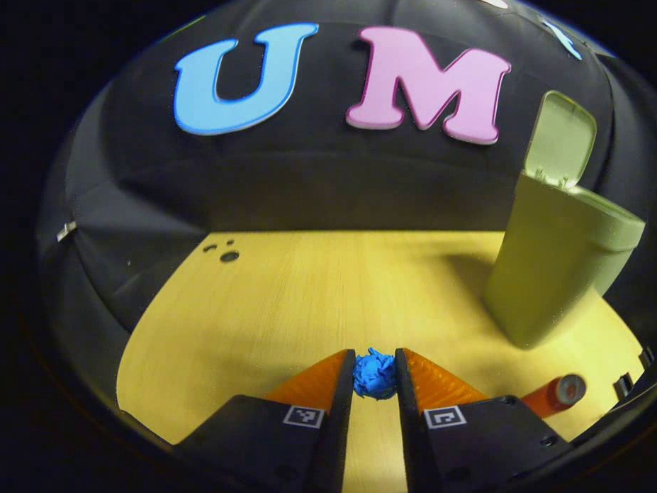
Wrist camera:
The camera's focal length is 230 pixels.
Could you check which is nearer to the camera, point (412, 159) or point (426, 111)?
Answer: point (426, 111)
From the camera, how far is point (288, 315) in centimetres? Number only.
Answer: 38
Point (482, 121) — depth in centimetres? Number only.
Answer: 34
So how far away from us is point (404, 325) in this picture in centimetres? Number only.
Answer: 34
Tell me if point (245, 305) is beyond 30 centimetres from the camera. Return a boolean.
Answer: true
